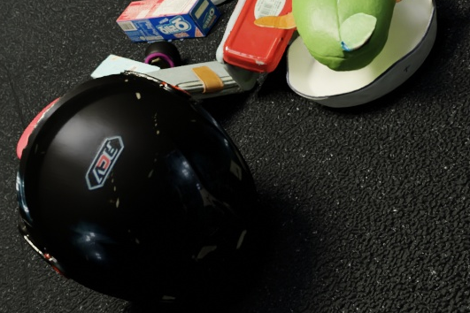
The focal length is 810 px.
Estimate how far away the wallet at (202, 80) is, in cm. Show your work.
Opposite edges: (148, 73), (256, 82)
True span ≈ 15.2 cm
Span in the image = √((256 - 148)² + (82 - 73)²) = 108 px
Distance = focal length · true span / span in the image = 810 · 15.2 / 108 = 114.0 cm
